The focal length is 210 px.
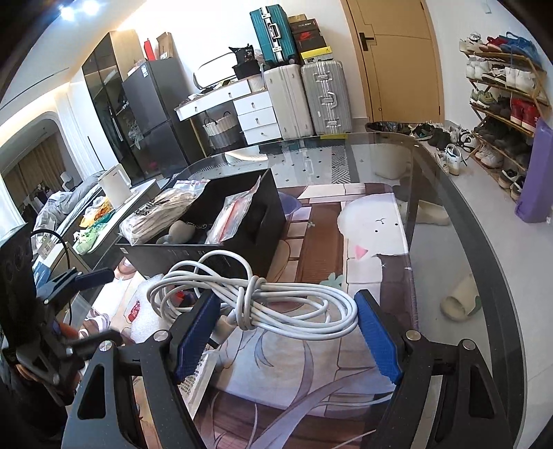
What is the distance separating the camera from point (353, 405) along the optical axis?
0.350 ft

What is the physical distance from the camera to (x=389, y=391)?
0.107m

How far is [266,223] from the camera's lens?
214 millimetres

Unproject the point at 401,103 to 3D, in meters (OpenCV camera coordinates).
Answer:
(1.214, -1.447, 1.676)

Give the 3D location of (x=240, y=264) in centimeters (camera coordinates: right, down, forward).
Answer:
(-3.6, 1.9, 15.9)

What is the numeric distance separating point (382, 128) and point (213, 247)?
1.268m

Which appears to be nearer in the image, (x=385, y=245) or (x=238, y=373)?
(x=238, y=373)

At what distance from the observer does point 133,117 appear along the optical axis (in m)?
1.805

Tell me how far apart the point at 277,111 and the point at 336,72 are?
62.5 centimetres

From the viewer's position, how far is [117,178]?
87.5cm

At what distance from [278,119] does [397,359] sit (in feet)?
6.469

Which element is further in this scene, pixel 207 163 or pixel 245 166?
pixel 207 163

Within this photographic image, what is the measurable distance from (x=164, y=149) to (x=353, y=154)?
2402 mm

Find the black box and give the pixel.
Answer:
(242, 249)

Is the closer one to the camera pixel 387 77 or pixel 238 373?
pixel 238 373

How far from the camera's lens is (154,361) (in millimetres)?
55

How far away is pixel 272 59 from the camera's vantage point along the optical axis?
1.315 metres

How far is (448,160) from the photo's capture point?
3.091ft
